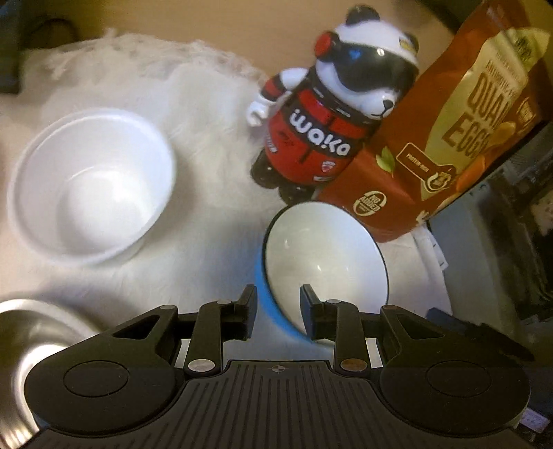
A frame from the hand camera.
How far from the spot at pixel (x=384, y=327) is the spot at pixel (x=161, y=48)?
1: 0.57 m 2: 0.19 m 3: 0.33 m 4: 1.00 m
3

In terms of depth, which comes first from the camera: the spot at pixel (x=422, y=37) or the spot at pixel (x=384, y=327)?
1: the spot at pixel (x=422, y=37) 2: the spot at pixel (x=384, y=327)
2

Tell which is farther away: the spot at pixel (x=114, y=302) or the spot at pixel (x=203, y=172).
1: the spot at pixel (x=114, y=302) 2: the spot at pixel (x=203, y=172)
2

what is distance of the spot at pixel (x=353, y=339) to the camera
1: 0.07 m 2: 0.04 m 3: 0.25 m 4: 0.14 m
1

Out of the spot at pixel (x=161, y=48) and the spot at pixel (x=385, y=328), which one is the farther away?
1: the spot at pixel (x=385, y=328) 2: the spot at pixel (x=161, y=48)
2

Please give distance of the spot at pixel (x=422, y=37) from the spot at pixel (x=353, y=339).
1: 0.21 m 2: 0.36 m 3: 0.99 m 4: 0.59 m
2

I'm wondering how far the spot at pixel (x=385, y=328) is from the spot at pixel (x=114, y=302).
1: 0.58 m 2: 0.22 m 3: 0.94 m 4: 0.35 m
2

